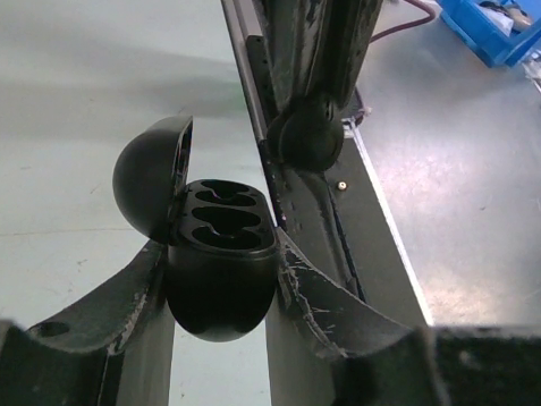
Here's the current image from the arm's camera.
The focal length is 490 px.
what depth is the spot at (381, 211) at 53 centimetres
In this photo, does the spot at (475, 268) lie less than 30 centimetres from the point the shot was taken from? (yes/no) no
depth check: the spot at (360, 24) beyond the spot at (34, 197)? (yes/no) no
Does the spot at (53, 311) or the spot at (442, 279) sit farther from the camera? the spot at (442, 279)
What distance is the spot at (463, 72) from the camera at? 75 centimetres
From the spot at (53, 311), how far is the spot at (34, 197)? 10 centimetres
